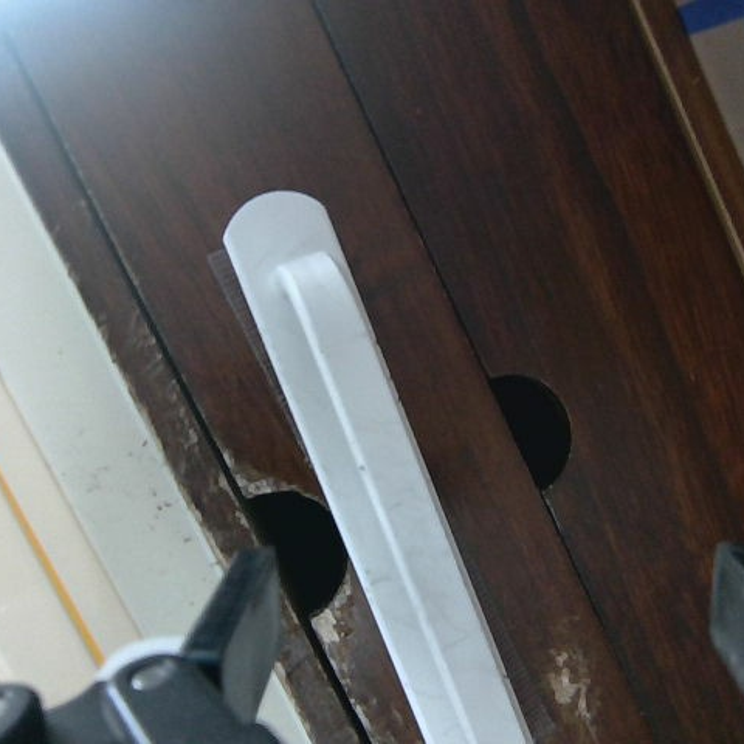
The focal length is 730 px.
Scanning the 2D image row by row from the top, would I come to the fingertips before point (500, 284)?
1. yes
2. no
2.
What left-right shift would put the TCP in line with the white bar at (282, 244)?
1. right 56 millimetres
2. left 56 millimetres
2.
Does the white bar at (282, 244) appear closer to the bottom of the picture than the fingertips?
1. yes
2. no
2.
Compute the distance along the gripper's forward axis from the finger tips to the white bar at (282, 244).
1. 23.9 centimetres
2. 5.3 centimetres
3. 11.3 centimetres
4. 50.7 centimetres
2.
